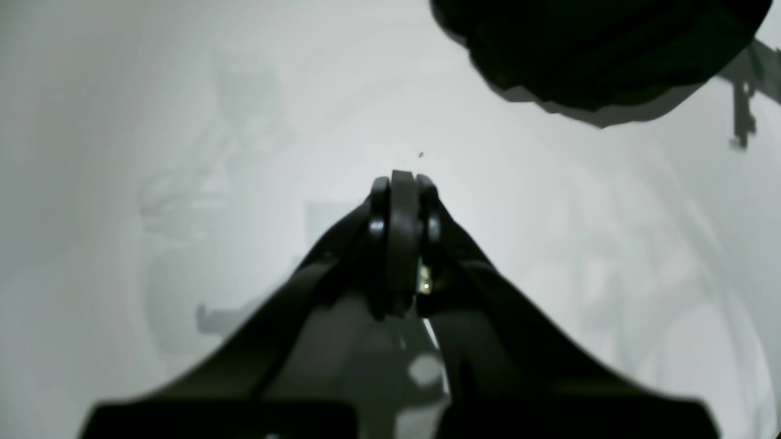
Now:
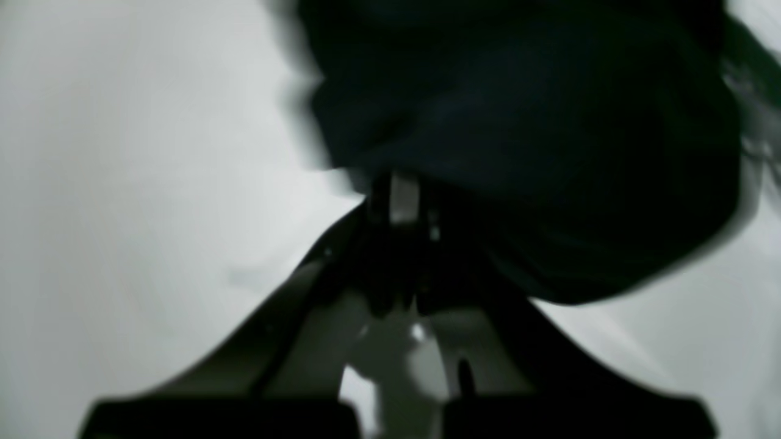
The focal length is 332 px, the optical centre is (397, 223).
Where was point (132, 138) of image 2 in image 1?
out of view
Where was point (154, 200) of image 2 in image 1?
out of view
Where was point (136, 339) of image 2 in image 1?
[291, 73]
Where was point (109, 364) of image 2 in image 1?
[261, 85]
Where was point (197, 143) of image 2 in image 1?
out of view
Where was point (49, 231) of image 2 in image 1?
out of view
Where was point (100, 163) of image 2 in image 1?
out of view
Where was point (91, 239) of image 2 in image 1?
out of view
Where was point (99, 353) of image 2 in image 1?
[255, 74]
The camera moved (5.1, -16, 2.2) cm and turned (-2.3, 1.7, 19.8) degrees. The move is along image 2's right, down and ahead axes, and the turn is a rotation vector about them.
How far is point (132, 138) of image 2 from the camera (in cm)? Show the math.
In image 1: out of view, so can't triangulate
Depth ≈ 24.3 cm
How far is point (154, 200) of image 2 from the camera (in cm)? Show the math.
In image 1: out of view, so can't triangulate
Depth ≈ 23.1 cm
